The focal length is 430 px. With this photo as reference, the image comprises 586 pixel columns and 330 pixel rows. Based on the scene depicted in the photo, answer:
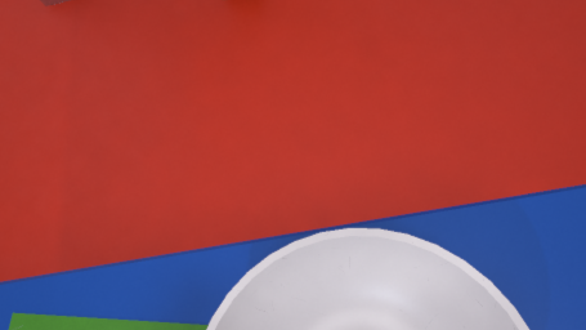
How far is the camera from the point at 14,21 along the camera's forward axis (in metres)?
1.409

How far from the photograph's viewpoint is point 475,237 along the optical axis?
0.182 meters

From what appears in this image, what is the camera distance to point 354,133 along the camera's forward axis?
106.8 cm

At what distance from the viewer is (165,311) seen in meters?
0.194

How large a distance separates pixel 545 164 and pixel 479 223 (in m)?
0.917

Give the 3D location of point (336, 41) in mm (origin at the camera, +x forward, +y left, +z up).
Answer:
(1172, -118, 328)

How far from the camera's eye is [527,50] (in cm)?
106.7

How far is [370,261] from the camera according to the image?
0.553 ft

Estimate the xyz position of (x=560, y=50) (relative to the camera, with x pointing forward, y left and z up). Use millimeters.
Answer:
(1052, -650, 275)

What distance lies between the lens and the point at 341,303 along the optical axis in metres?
0.176

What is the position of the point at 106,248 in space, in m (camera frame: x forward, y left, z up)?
(1.073, 0.466, -0.209)

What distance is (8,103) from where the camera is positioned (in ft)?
4.243

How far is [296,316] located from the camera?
0.175 metres
